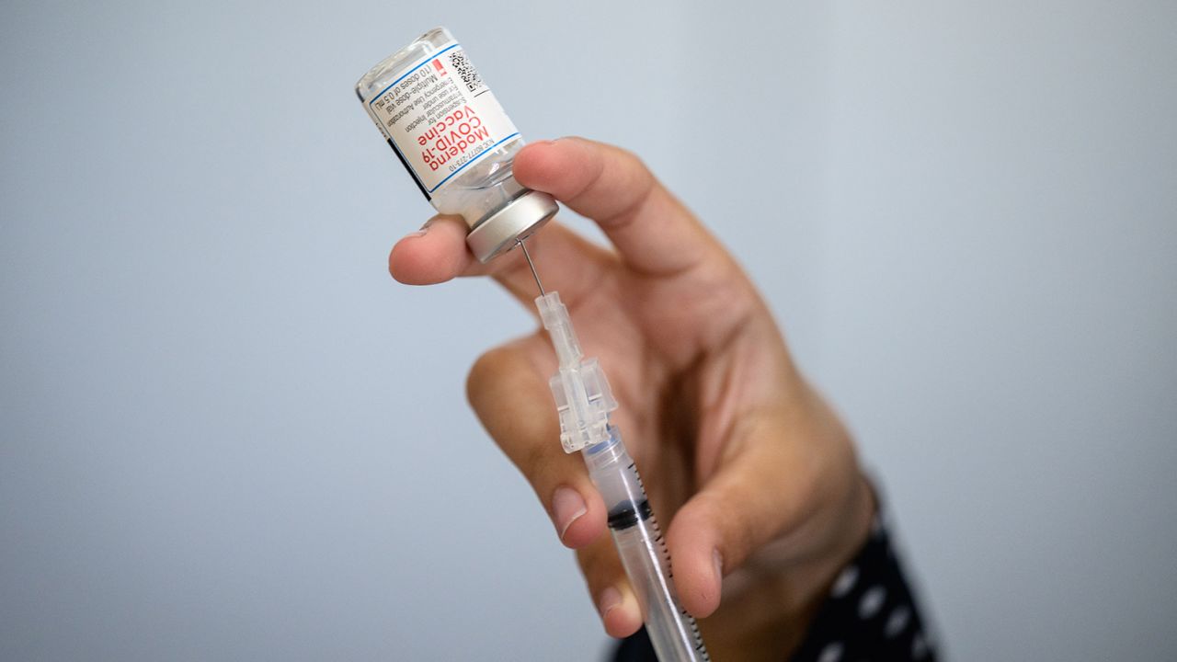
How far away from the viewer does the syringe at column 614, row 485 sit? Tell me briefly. That's 9.7 inches.
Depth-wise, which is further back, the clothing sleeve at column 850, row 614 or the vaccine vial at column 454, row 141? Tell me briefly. The clothing sleeve is further away.
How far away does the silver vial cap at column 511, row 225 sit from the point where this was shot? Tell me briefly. Roughly 9.3 inches.
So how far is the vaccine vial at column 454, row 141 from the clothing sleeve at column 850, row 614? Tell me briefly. My estimate is 7.1 inches.
